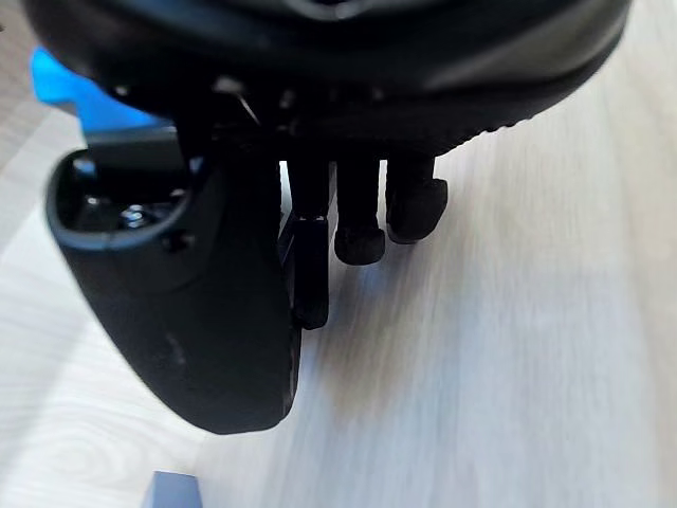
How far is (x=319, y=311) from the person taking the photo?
11.2cm

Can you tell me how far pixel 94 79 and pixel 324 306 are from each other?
85 millimetres

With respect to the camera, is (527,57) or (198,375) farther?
(198,375)

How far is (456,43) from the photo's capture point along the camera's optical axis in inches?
1.59

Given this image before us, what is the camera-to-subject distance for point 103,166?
0.046 m

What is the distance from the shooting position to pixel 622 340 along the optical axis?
0.075m

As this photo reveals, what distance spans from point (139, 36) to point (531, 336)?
9.7 cm

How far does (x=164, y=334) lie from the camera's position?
0.180 ft

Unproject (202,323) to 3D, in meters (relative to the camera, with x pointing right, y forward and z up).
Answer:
(-0.024, 0.056, -0.011)

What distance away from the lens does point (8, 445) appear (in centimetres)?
22.7

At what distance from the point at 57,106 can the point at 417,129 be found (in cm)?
5.8

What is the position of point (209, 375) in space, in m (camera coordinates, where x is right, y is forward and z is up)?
(-0.027, 0.064, -0.024)

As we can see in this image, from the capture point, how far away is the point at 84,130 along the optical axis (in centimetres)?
4.4

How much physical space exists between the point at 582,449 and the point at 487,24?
8.6 centimetres

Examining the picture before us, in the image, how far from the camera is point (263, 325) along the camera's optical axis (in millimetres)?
65

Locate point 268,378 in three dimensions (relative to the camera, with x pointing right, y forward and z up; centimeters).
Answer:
(-1.7, 7.3, -2.8)

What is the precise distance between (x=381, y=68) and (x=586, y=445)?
0.289 feet

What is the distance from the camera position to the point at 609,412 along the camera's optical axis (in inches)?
2.82

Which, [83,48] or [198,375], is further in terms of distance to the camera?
[198,375]

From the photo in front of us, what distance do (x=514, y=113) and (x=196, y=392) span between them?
7.9 centimetres

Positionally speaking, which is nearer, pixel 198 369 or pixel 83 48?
pixel 83 48
